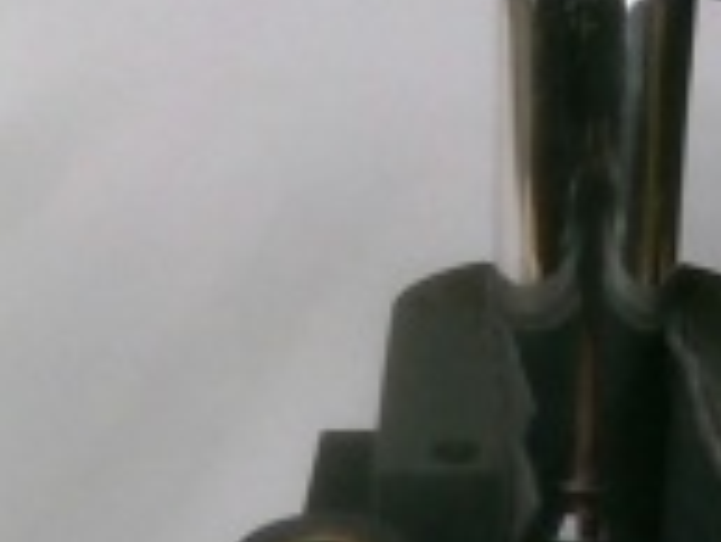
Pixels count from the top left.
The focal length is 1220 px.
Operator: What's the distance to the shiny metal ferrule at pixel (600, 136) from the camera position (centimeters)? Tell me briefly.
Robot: 8.4 cm, roughly.
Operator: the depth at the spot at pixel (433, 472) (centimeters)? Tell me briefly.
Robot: Approximately 7.5 cm.
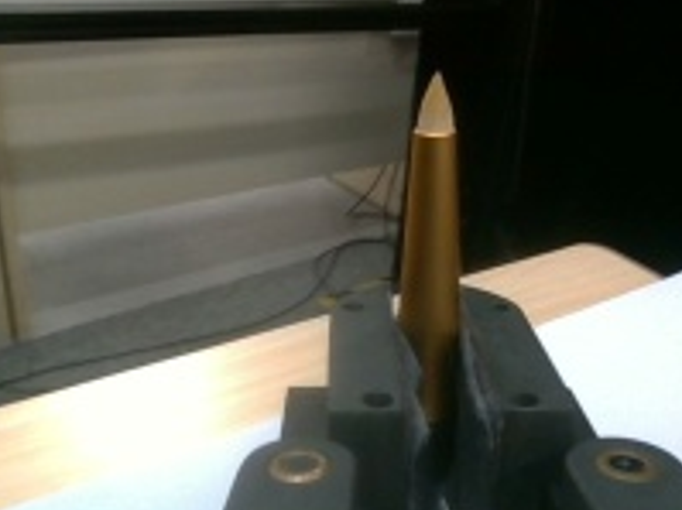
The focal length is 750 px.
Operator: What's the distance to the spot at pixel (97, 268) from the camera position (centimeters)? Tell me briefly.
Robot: 168.6 cm, roughly.
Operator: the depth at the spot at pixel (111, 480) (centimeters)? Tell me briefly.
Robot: Approximately 35.6 cm.
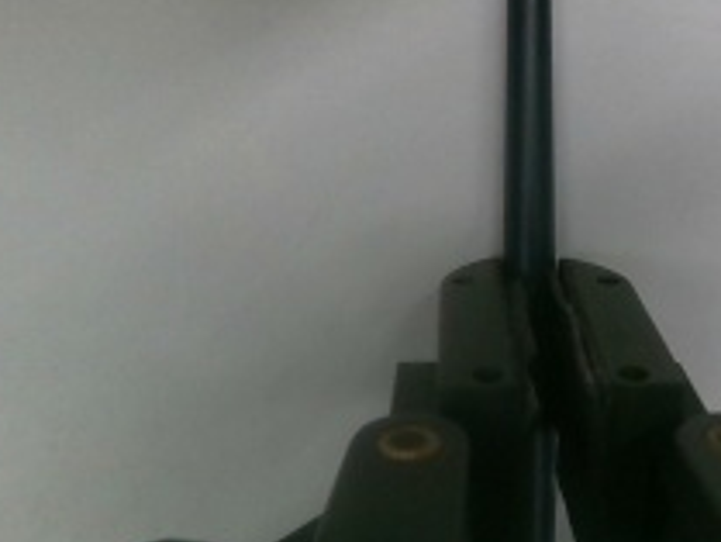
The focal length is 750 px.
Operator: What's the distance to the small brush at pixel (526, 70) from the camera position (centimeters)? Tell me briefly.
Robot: 10.1 cm, roughly.
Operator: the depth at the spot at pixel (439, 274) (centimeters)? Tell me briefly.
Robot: Approximately 10.7 cm.
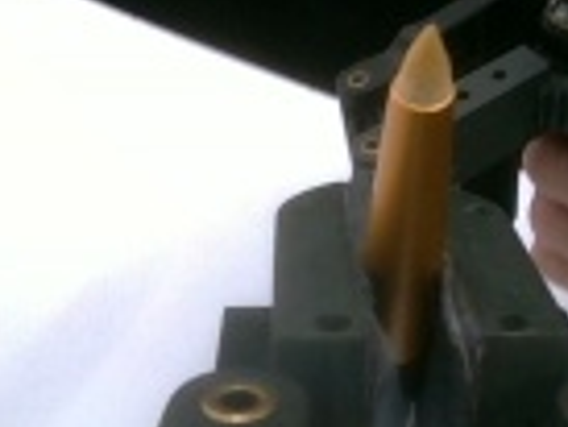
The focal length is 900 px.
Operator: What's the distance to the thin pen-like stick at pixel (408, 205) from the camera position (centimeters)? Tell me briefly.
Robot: 8.4 cm, roughly.
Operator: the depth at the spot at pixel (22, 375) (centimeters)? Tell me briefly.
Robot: Approximately 33.3 cm.
